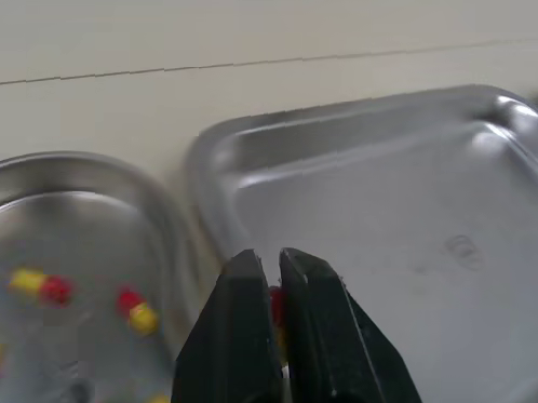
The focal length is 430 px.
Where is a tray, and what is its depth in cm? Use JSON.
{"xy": [435, 196], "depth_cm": 27.3}
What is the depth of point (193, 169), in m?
0.203
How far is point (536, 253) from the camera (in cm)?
26.5
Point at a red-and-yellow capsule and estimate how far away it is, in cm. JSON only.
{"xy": [52, 287], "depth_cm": 17.1}
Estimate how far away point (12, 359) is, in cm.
15.5
